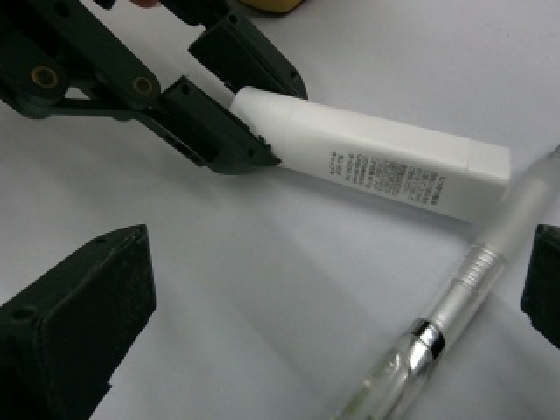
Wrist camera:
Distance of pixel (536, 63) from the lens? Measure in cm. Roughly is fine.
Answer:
15 cm
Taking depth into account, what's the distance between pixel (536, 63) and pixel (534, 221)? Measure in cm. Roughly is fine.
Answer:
7 cm
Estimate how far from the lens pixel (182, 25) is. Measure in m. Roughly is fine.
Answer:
0.19 m
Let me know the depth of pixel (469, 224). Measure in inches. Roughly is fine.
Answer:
5 in
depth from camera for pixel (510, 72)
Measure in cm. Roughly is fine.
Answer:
15 cm
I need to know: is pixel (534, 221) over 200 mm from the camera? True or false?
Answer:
False
